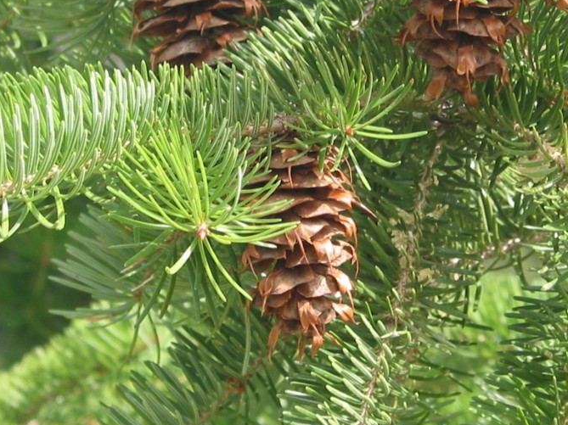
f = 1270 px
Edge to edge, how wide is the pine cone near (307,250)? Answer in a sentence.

To fit around the pine cone near (307,250), the fingers should spread 1.4 inches.

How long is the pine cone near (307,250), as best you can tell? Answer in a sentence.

At its longest, the pine cone near (307,250) measures roughly 2.7 inches.

